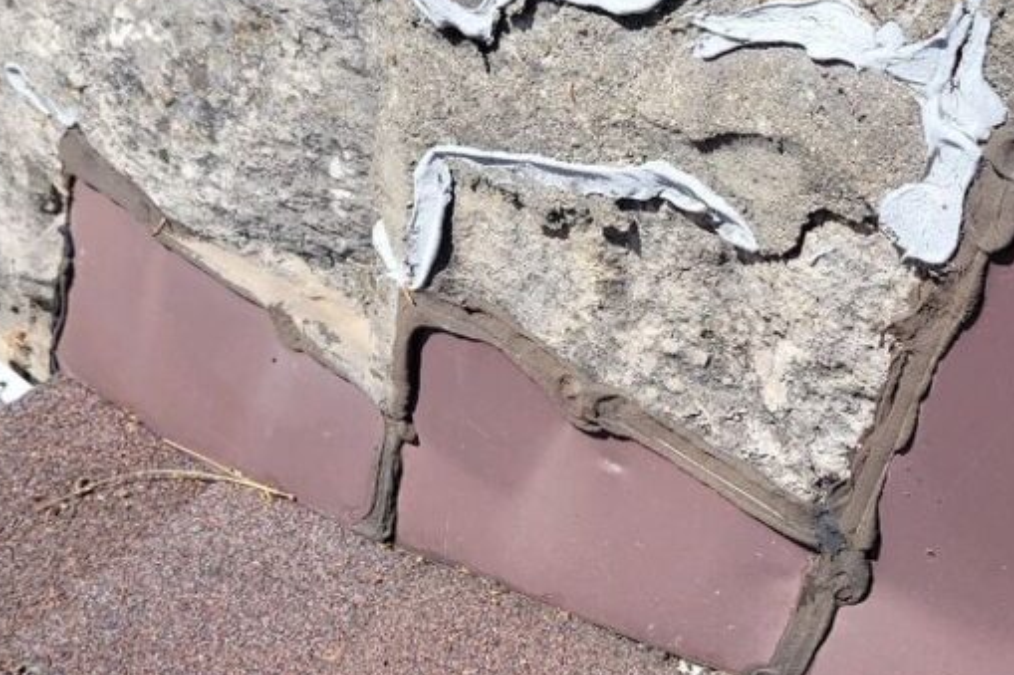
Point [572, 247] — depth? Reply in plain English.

Point [572, 247] sits 28.6 inches from the camera.

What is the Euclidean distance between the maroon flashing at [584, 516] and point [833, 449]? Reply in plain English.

Measured in 3D, the distance from the maroon flashing at [584, 516] to point [833, 449] is 4.1 inches.

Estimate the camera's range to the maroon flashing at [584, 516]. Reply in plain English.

The maroon flashing at [584, 516] sits 30.0 inches from the camera.

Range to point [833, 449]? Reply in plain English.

Seen from the camera, point [833, 449] lies at a depth of 27.8 inches.

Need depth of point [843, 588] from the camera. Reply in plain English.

The scene depth at point [843, 588] is 28.5 inches.

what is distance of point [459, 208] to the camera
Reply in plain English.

Along the camera's viewing axis, point [459, 208] is 29.5 inches out.

